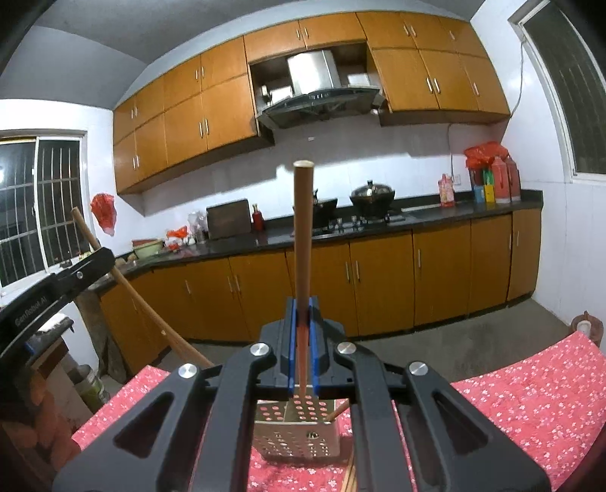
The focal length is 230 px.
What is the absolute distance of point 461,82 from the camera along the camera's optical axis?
1087 mm

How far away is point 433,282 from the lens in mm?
1281

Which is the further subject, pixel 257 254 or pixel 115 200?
pixel 115 200

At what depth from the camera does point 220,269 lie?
1.48m

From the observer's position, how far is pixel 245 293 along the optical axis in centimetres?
148.9

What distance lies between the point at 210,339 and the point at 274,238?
991 mm

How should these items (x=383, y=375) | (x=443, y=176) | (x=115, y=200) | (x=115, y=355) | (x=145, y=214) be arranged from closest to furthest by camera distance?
(x=383, y=375) < (x=115, y=355) < (x=443, y=176) < (x=115, y=200) < (x=145, y=214)

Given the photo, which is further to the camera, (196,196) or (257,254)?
(196,196)

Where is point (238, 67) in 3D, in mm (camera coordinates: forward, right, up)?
(1324, -481, 1360)

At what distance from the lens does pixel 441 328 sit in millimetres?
1344

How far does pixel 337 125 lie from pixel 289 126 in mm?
386

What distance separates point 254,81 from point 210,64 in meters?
0.44

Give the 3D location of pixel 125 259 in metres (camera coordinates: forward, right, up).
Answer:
(1.810, -1.738, -0.120)

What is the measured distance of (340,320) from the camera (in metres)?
1.44

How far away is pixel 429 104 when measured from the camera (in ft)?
3.94

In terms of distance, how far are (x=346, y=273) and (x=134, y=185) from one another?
2049 mm

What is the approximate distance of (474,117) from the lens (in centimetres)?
127.5

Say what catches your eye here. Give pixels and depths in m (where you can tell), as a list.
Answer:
- holder [299,432]: 0.212 m
- red cloth [530,397]
- dark counter [379,227]: 1.285 m
